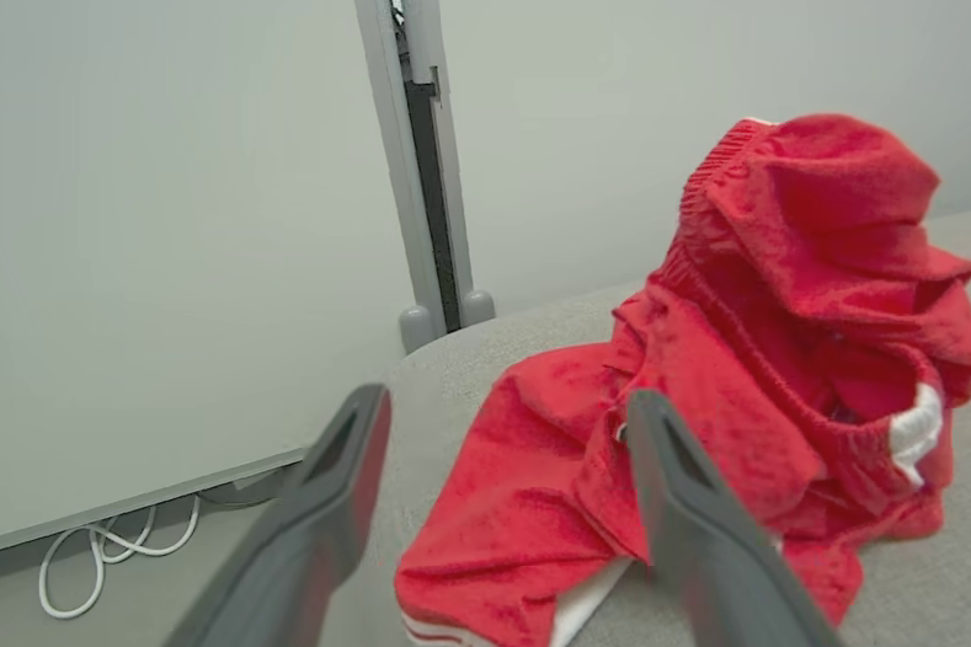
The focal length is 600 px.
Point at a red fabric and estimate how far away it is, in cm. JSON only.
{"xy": [800, 313], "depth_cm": 20.7}
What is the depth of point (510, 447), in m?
0.30
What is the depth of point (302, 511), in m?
0.08
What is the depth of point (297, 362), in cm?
71.5
